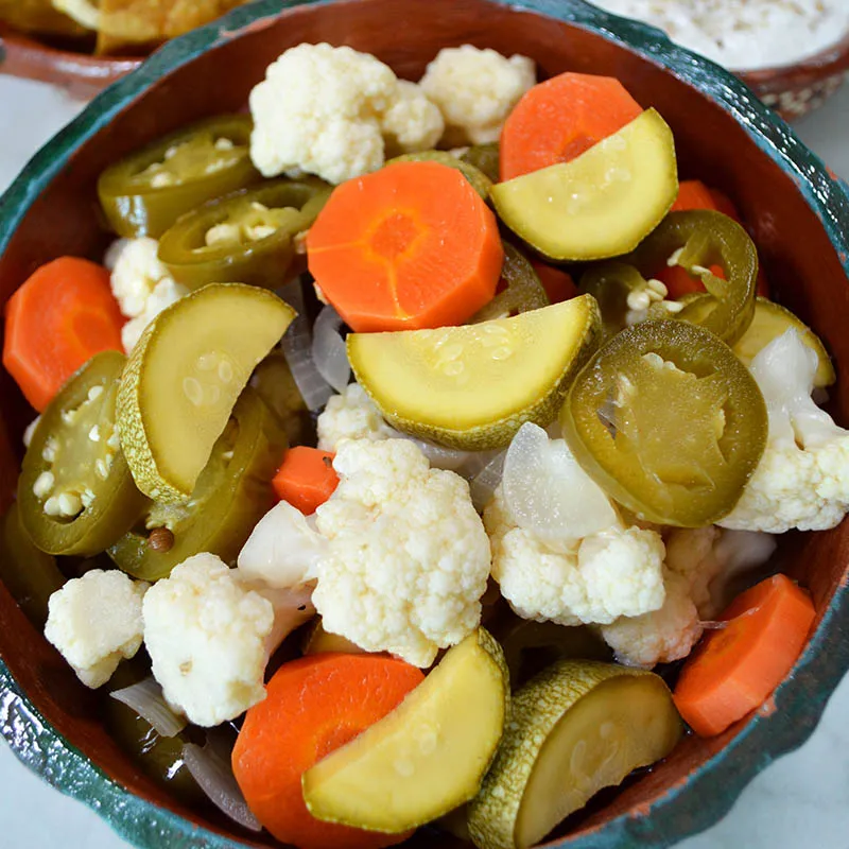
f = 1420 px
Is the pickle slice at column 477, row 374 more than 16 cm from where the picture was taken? yes
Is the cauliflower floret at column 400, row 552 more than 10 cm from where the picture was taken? yes
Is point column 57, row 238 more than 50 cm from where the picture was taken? no
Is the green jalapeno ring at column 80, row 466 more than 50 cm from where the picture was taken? no
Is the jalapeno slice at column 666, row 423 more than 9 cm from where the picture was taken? yes
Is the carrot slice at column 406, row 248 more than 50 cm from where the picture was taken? no
